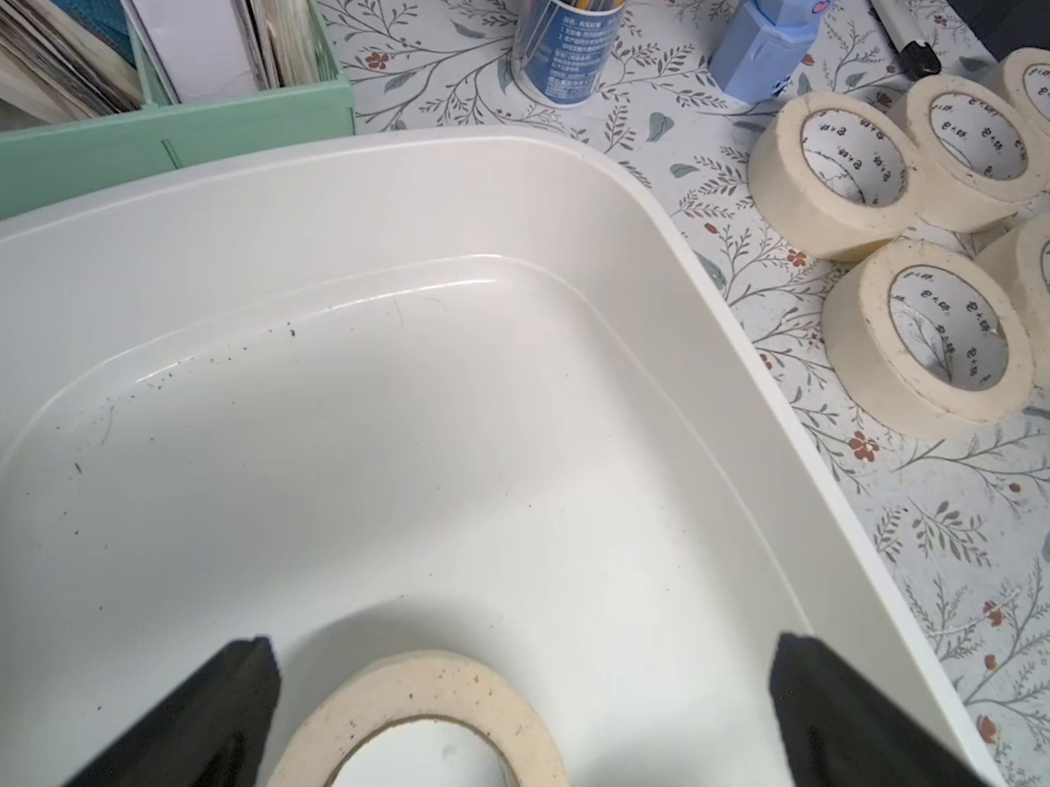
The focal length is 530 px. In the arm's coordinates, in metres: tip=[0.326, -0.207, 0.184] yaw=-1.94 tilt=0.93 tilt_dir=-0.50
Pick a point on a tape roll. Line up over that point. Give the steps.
Tape roll: at (425, 685)
Spot straight below the gripper: (460, 651)
Offset right in the picture ≈ -0.013 m
Offset up in the picture ≈ -0.011 m
Picture right, in the arm's axes = (cos(yaw), sin(yaw)) = (cos(-1.94), sin(-1.94)) = (-0.361, -0.933)
Picture up, in the arm's axes = (-sin(yaw), cos(yaw)) = (0.933, -0.361)
Move = offset right × picture right + offset up × picture up = -0.013 × (-0.361, -0.933) + (-0.011) × (0.933, -0.361) = (-0.006, 0.016) m
Goal = tip + move = (0.326, -0.207) + (-0.006, 0.016) = (0.320, -0.191) m
Distance to move = √((-0.006)² + 0.016²) = 0.017 m
Lined up before the move (within 0.02 m)? 0.017 < 0.02, so yes
